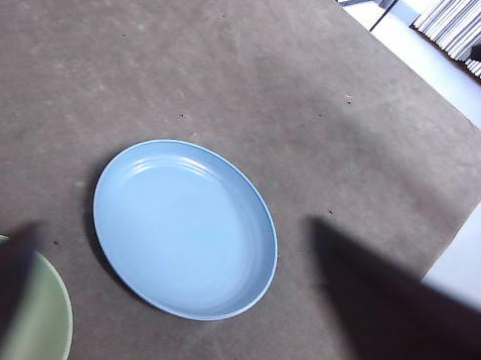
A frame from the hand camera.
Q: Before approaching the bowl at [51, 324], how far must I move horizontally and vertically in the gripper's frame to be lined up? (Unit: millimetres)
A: Move 96 mm left and 192 mm down.
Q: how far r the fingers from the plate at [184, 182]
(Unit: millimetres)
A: I estimate 392 mm.
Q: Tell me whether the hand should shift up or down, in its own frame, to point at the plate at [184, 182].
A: Shift down.
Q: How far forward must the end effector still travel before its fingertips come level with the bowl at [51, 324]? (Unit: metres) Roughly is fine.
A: 0.16 m along the approach axis.
